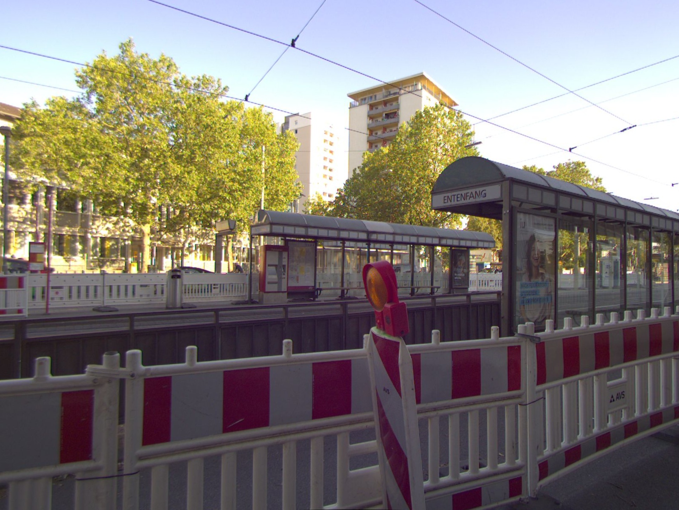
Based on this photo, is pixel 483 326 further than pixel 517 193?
No

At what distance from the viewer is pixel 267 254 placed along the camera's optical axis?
47.4 feet

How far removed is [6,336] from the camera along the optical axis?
8295mm

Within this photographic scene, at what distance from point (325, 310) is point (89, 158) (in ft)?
85.1

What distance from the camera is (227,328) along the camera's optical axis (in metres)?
9.40

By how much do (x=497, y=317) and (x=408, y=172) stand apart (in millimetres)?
37175

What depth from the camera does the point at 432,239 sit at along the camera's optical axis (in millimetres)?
17702

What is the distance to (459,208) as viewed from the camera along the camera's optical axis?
8.15 metres

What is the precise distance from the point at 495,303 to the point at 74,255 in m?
40.1

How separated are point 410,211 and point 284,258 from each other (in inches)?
1219

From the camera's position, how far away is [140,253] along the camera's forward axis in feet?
114

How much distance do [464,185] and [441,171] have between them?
0.62 metres

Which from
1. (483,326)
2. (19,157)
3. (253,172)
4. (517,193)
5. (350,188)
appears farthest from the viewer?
(350,188)

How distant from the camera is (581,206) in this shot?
7.69m

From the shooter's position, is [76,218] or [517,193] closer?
[517,193]

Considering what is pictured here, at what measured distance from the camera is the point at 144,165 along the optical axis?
31491mm

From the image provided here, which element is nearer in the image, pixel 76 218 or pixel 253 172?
pixel 253 172

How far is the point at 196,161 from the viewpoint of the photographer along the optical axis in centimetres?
3614

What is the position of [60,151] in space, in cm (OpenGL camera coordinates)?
(-1714, 614, -2644)

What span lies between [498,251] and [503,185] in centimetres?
97

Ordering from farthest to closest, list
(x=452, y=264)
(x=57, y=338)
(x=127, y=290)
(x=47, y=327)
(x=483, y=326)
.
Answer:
(x=452, y=264)
(x=127, y=290)
(x=47, y=327)
(x=57, y=338)
(x=483, y=326)

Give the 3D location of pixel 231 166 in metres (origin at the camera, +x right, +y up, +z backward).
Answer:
(-9.81, 7.68, -38.36)

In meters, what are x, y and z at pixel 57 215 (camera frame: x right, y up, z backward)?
(-23.67, 3.15, -36.01)
